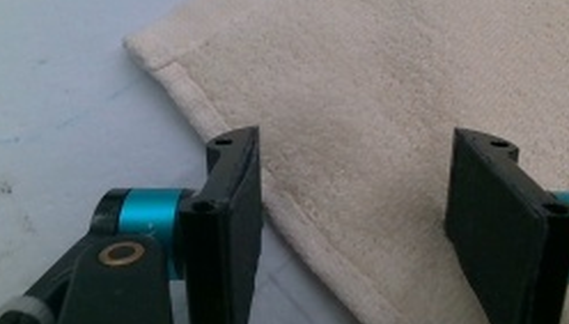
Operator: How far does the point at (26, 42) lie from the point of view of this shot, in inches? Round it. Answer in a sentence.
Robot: The point at (26, 42) sits 5 inches from the camera.
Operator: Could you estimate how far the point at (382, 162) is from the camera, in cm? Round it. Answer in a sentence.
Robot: Looking through the camera, the point at (382, 162) is about 12 centimetres away.
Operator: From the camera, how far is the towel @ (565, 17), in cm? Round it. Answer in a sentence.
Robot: The towel @ (565, 17) sits 14 centimetres from the camera.
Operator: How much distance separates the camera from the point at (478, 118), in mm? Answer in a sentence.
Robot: From the viewpoint of this photo, the point at (478, 118) is 107 millimetres away.
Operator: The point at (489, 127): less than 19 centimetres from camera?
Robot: yes
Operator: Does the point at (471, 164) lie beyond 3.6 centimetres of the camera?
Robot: yes
